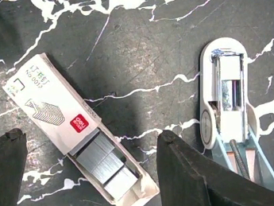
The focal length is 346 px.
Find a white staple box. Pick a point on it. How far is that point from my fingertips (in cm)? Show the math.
Where the fingertips would meet: at (88, 136), depth ≈ 14.9 cm
White staple box: at (75, 132), depth ≈ 19.8 cm
Forward = object depth − fingertip depth = 19.8 − 14.9 = 4.9 cm
Right of the fingertips ≈ -1.0 cm
Down from the fingertips ≈ 0.3 cm
Total distance = √(forward² + right² + down²) = √(4.9² + (-1.0)² + 0.3²) = 5.0 cm
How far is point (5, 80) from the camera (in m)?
0.215
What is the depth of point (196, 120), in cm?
21.8
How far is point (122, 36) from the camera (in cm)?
21.4
